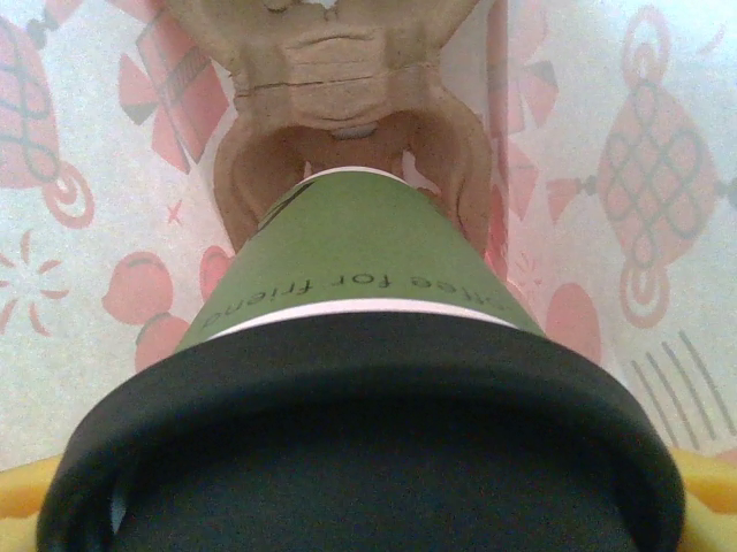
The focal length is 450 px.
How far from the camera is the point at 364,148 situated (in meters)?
0.17

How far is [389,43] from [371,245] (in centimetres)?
10.1

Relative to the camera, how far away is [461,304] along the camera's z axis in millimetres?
65

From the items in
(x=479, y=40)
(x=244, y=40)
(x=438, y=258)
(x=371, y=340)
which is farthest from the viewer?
(x=479, y=40)

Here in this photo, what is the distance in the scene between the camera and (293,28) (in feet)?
0.48

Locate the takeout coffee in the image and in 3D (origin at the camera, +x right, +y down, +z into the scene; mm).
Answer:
(358, 259), at (-2, -4, 74)

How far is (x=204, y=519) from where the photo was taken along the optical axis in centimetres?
5.1

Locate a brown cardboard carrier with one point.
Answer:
(335,93)

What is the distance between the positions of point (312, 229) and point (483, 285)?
3.5 centimetres

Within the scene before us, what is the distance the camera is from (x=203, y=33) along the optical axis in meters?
0.14

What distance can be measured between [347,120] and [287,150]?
0.082ft

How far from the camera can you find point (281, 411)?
5.6 cm

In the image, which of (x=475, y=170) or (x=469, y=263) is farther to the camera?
(x=475, y=170)

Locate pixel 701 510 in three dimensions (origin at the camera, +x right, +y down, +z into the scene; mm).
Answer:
(45, 31, 60)

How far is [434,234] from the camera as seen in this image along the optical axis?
3.65 inches

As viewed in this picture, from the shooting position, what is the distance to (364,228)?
3.44 inches

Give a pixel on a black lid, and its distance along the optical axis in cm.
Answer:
(369,450), 5.2 cm

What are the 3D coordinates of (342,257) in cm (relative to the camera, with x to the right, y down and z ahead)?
(-0.4, -0.4, 7.5)

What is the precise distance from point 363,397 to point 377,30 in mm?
134

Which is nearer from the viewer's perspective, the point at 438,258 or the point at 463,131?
the point at 438,258
